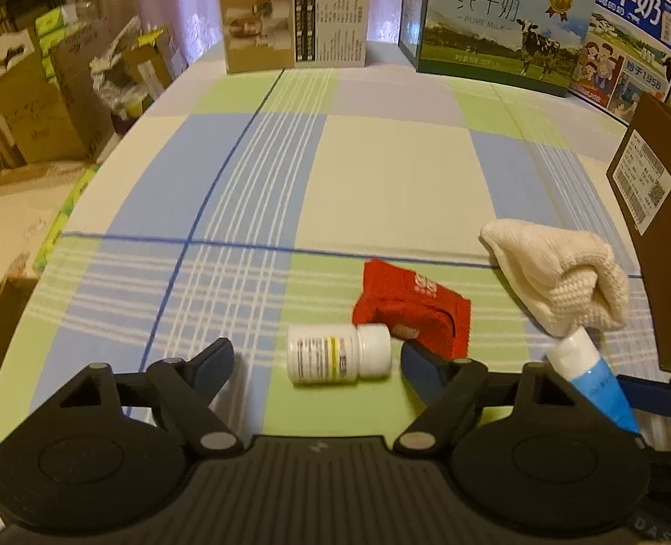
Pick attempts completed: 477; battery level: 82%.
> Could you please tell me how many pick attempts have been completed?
477 pick attempts have been completed.
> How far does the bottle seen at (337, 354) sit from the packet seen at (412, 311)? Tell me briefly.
roughly 46 millimeters
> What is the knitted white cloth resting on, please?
The knitted white cloth is on the checked tablecloth.
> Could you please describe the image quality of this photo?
Slightly soft and grainy
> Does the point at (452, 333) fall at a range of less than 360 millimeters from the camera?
yep
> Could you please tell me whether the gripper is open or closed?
It is open.
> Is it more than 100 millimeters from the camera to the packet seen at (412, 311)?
yep
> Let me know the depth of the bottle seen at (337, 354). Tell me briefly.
About 150 millimeters.
